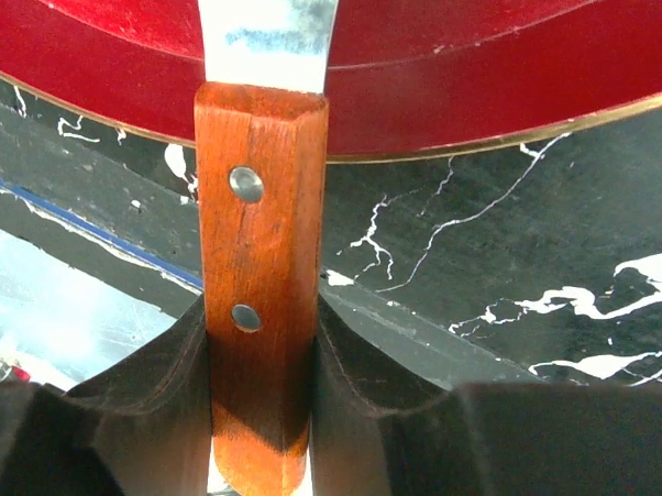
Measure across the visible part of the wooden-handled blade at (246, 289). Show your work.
Physical size ≈ 2.3 cm
Edges: (203, 287), (316, 294)
Size in the image = √((316 - 203)² + (294 - 287)²) = 113 px
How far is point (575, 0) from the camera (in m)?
0.091
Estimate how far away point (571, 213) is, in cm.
13.2
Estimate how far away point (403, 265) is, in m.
0.177
